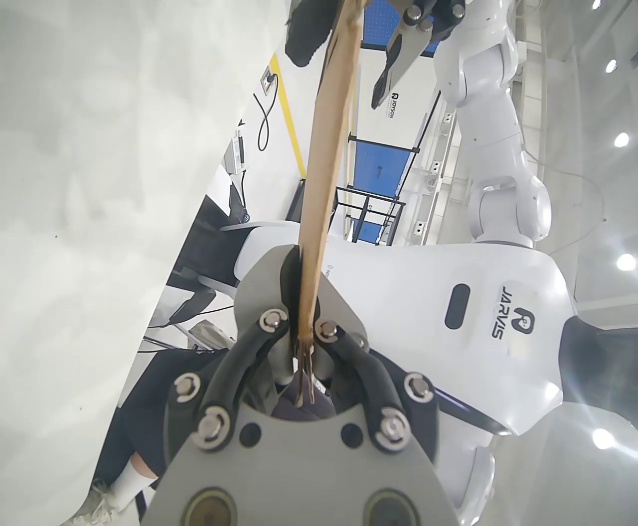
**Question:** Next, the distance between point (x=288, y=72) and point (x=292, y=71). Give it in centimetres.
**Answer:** 7.0

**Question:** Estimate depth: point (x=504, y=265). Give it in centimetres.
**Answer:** 33.8

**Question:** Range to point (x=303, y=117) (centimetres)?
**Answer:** 207.4

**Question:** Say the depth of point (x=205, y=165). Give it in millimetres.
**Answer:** 396

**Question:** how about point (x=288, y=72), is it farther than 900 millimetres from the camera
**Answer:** yep

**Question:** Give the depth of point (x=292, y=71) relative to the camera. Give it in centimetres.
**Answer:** 167.4

